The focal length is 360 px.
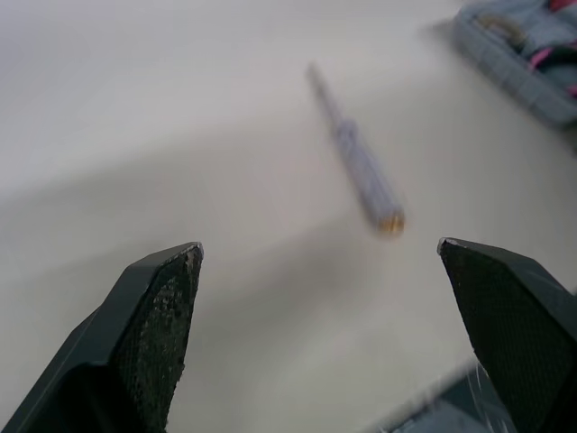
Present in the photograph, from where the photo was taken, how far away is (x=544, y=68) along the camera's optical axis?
0.795 ft

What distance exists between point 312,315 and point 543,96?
0.733 feet

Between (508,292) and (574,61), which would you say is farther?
(574,61)

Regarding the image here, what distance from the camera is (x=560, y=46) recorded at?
260 mm

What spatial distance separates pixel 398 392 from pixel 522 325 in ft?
0.24

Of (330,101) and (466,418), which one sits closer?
(466,418)

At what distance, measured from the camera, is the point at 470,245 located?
92 millimetres

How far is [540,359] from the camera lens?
0.06m

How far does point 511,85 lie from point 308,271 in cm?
21.3

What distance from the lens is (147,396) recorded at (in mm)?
63

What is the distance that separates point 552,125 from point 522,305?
220 millimetres

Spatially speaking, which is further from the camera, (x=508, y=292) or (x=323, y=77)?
(x=323, y=77)

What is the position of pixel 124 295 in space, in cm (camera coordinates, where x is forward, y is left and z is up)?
(6.6, 3.1, -1.4)

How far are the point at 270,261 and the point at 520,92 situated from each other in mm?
221

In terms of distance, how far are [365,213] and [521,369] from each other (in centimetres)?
10.4

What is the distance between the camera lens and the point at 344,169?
7.01 inches

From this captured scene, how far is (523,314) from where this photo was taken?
2.64 inches

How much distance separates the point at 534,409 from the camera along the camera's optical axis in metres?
0.06

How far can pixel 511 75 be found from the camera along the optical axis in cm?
24.2

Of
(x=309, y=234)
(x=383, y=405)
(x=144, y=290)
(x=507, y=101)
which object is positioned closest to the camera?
(x=144, y=290)

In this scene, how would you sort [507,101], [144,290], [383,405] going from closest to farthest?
1. [144,290]
2. [383,405]
3. [507,101]

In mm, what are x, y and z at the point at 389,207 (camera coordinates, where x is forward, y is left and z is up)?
(171, -49, 6)

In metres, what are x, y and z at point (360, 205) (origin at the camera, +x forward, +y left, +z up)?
(0.168, -0.034, 0.006)
